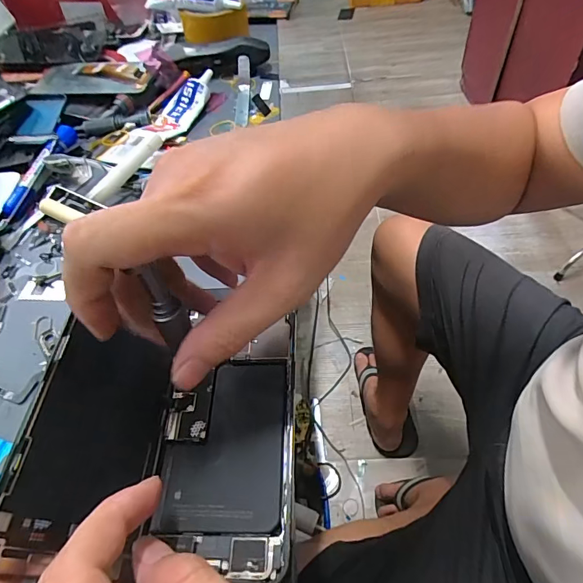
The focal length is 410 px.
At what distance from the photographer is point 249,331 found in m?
0.18

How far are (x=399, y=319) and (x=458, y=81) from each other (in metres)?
1.71

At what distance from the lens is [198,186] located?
15.5 centimetres

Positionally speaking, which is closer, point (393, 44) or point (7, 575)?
point (7, 575)

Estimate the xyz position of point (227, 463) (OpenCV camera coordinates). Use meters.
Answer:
(-0.034, 0.092, 0.219)

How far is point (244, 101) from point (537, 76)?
124.8 cm

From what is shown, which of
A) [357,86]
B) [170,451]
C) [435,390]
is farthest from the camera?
[357,86]

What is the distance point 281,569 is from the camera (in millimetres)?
190

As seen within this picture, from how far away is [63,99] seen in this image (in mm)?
478

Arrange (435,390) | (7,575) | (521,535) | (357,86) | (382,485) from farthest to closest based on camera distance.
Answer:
(357,86) → (435,390) → (382,485) → (521,535) → (7,575)

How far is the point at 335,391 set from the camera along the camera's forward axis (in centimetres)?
102.9

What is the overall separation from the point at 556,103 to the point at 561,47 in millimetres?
1211

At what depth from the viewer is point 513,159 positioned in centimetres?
30.5

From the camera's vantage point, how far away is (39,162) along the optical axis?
416 millimetres

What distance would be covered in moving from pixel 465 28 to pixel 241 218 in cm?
271.7

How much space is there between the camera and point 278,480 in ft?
0.70

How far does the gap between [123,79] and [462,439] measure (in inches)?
37.05

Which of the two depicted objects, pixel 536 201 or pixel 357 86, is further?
pixel 357 86

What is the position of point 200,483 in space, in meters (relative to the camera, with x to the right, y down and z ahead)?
(-0.048, 0.100, 0.214)

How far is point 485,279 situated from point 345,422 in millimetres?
536

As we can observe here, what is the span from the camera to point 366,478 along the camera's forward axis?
0.89m

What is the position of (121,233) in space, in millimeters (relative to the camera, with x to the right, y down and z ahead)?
(-62, -21, 151)

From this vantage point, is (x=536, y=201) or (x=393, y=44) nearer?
(x=536, y=201)
